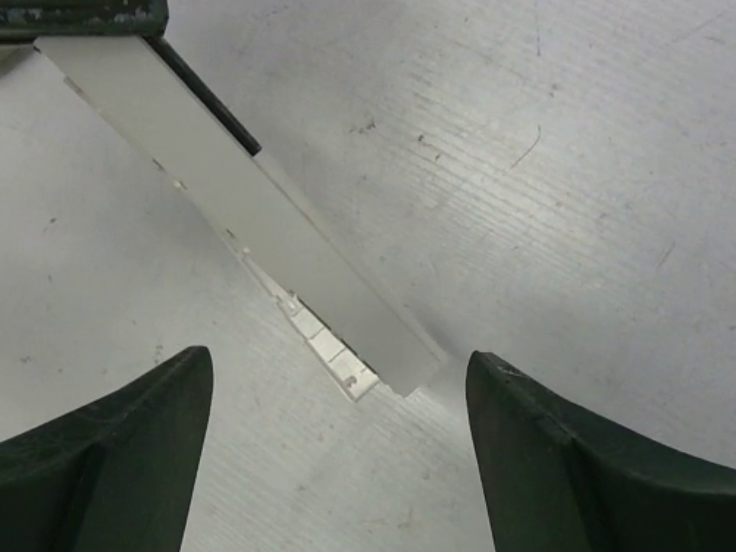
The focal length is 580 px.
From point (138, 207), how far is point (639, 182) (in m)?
0.23

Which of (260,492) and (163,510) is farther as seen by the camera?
(260,492)

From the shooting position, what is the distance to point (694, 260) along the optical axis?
0.736 ft

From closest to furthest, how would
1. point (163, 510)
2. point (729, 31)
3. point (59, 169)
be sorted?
point (163, 510)
point (729, 31)
point (59, 169)

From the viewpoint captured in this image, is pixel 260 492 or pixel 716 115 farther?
pixel 260 492

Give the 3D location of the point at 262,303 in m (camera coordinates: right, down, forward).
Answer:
(-0.050, 0.013, 0.273)

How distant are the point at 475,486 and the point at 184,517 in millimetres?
152

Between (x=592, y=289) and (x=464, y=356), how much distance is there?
0.06 m

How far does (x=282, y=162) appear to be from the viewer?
10.68 inches

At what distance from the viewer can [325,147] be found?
0.872 ft

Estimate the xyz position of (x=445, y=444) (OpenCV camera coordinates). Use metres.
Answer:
(0.033, 0.073, 0.249)

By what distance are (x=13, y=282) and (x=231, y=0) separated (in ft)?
0.64

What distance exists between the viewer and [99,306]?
0.981ft

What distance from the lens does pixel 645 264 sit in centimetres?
22.9

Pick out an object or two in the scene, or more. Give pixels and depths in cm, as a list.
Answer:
- remote control [249, 213]: 15.0 cm

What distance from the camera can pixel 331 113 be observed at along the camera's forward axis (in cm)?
26.5

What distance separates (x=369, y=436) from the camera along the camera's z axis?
0.26m

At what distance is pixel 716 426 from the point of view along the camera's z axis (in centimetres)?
22.1
